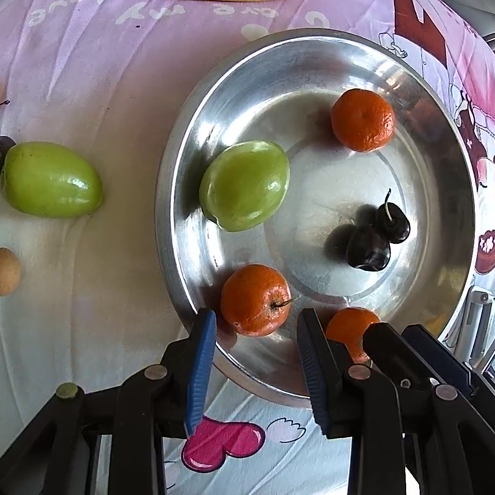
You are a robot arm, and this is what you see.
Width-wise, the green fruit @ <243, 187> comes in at 3.8 centimetres.
